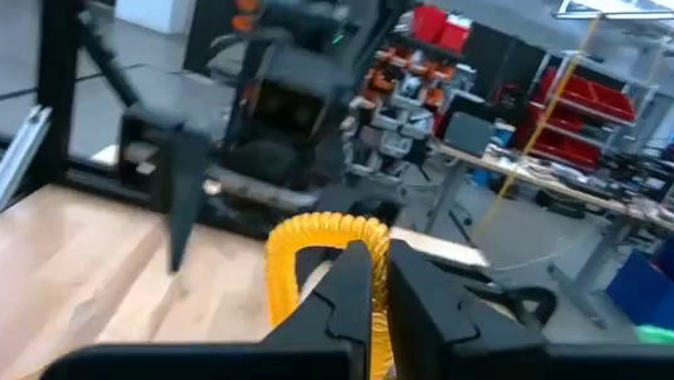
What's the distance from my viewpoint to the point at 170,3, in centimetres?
Its depth is about 471.3 centimetres.
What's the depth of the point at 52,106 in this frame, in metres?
Roughly 0.522 metres.
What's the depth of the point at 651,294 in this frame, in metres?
It's 2.663 metres away.
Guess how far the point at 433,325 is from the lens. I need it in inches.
It's roughly 2.4 inches from the lens.
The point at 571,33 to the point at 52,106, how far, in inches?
Around 214.9 inches, point to point.
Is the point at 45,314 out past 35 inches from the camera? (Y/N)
N.
